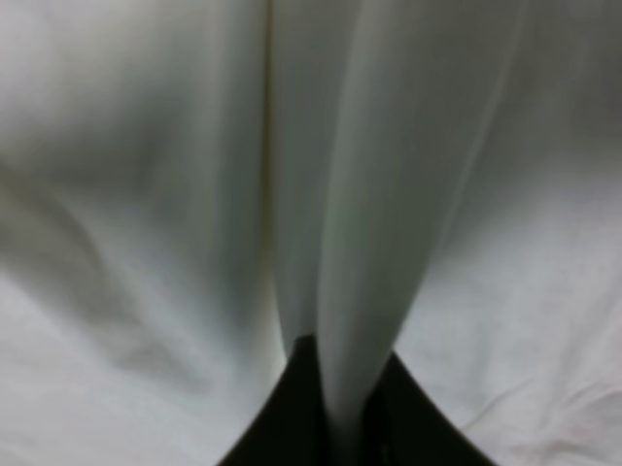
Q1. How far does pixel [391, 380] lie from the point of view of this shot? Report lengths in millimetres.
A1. 100

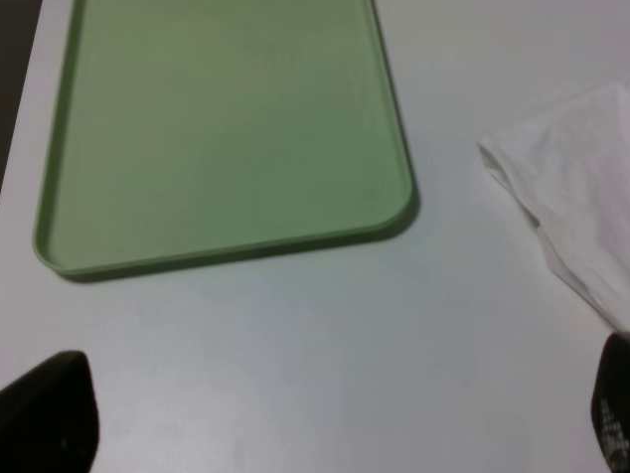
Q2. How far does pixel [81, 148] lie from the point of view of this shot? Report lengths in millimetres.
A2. 459

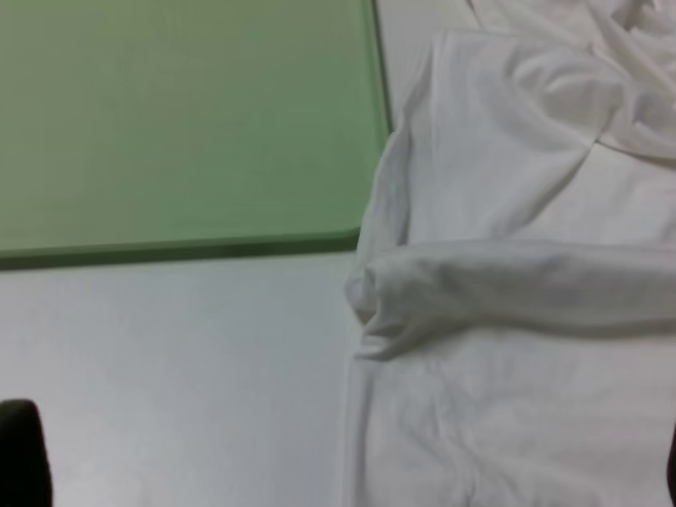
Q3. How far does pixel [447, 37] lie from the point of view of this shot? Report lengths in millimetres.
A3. 470

